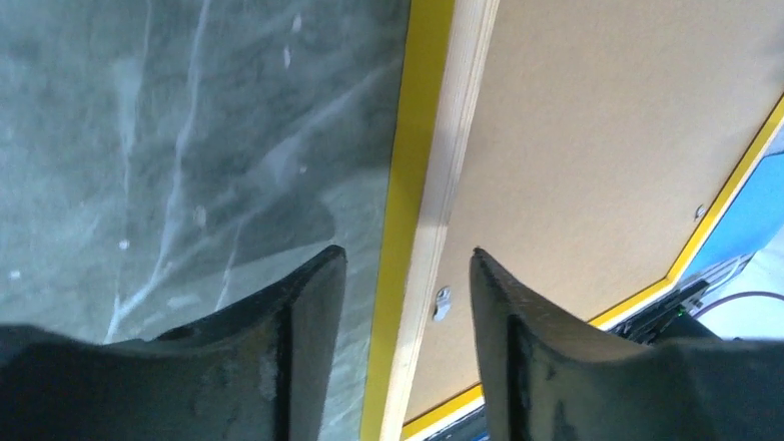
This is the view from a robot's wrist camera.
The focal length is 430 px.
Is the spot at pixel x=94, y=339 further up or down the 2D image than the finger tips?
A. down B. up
A
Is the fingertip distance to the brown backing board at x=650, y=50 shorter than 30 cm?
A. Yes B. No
A
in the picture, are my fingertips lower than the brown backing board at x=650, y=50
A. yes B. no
A
